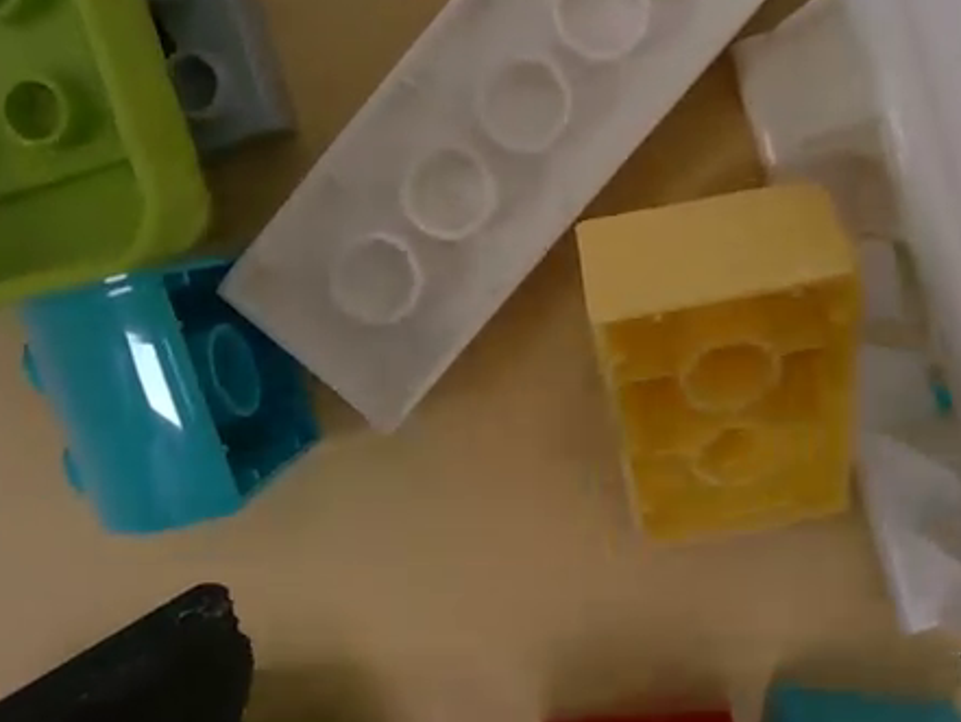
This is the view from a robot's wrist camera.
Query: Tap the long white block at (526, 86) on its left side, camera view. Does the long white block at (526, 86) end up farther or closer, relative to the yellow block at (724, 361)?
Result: closer
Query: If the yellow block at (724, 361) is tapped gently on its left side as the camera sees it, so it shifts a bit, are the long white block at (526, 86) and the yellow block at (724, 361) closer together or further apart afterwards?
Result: further apart
